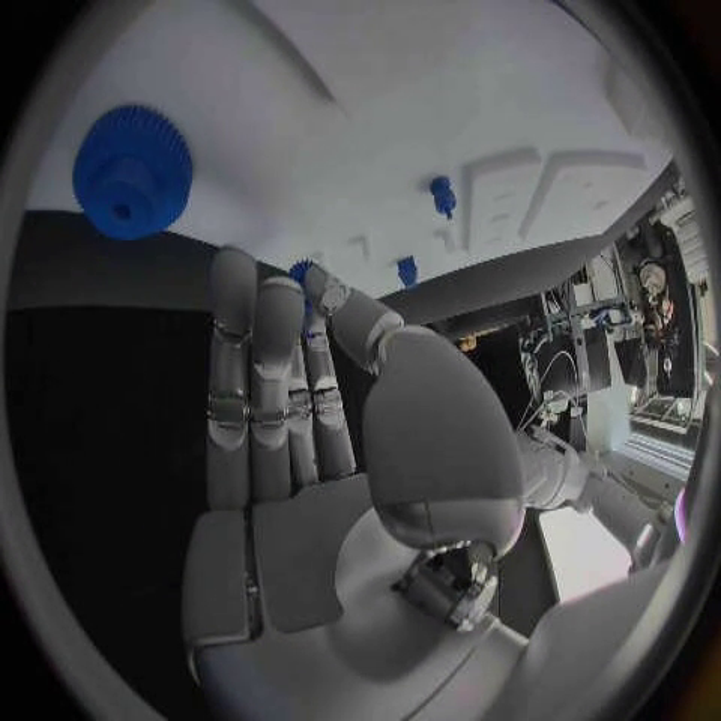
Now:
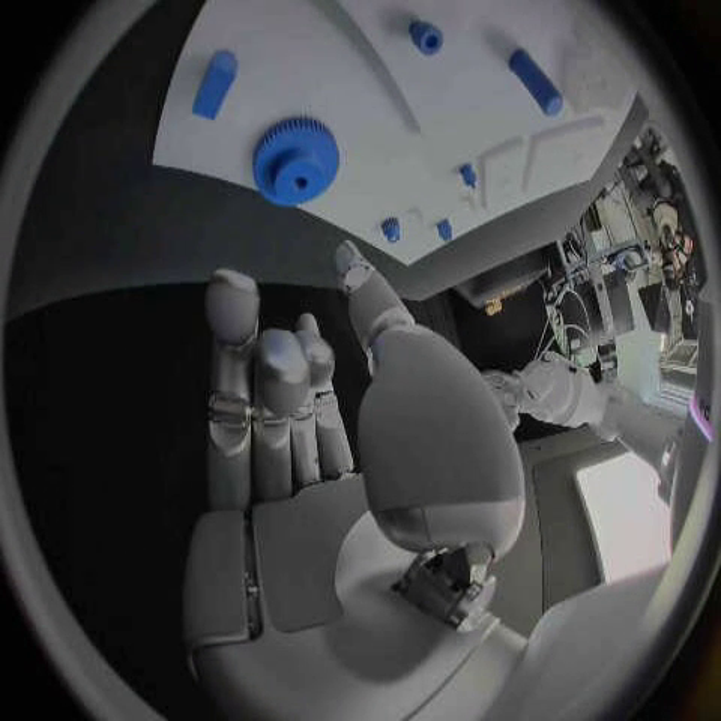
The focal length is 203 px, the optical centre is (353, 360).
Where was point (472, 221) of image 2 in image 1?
[445, 264]
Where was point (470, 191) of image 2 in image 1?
[446, 223]
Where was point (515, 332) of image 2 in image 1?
[488, 372]
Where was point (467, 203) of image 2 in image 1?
[441, 240]
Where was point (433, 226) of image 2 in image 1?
[390, 264]
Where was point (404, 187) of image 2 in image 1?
[335, 204]
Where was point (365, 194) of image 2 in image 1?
[270, 213]
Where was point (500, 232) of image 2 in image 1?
[483, 278]
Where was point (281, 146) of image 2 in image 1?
moved
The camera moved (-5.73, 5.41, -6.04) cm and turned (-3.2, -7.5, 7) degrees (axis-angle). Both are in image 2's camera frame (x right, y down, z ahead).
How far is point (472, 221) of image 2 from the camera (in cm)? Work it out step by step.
In image 1: (445, 264)
Lens distortion: too large to triangulate
Depth by eye ≈ 25.7 cm
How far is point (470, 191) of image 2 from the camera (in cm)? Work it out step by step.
In image 1: (446, 223)
Lens distortion: too large to triangulate
Depth by eye ≈ 18.7 cm
